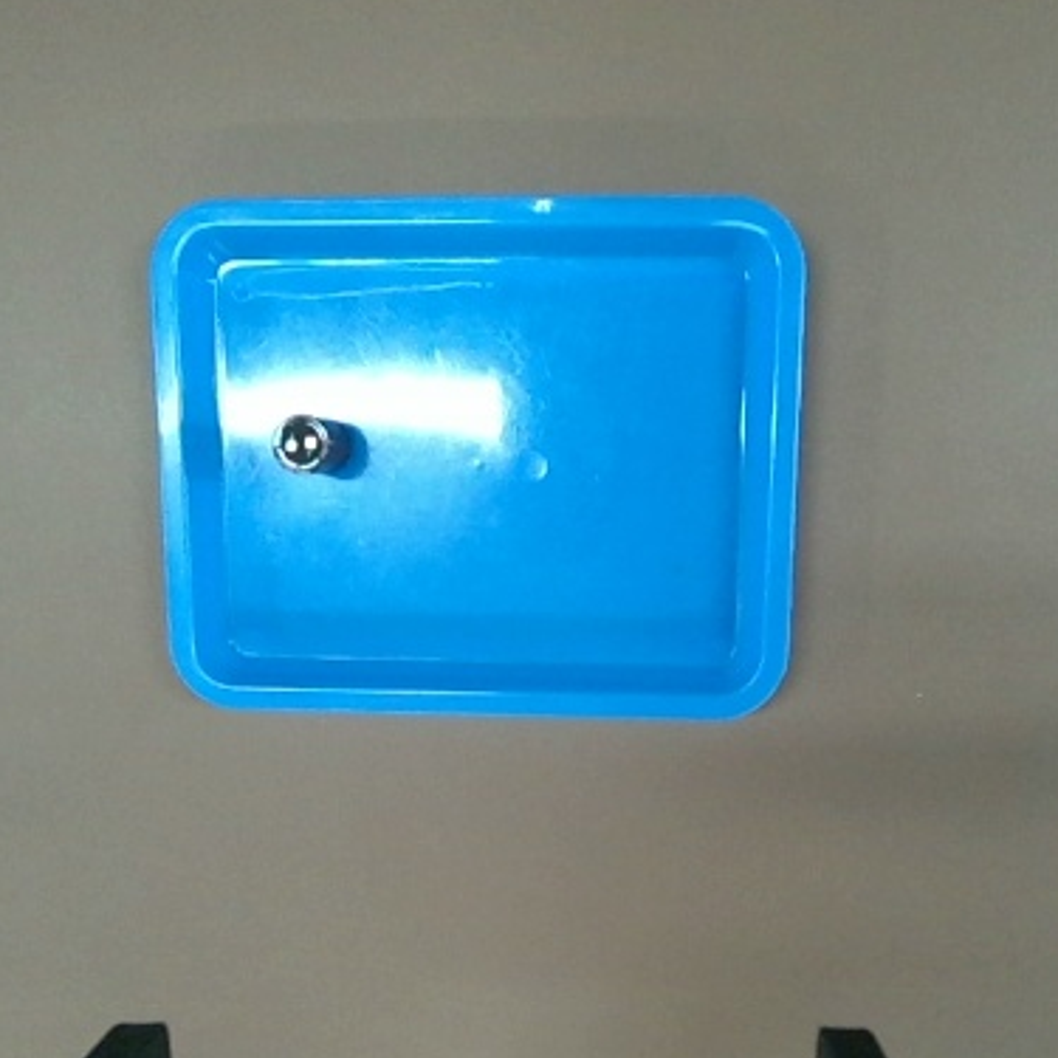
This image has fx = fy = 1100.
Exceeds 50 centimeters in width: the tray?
no

